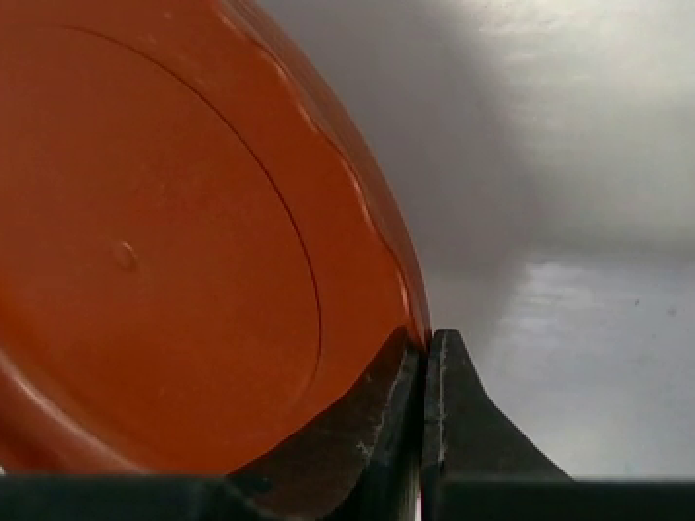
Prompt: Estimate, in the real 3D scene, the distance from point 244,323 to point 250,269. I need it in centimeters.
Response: 1.5 cm

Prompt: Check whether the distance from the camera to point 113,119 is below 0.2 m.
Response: yes

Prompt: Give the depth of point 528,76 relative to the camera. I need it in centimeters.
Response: 15.8 cm

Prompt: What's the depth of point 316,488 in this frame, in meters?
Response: 0.076 m

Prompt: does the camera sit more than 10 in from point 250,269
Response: no

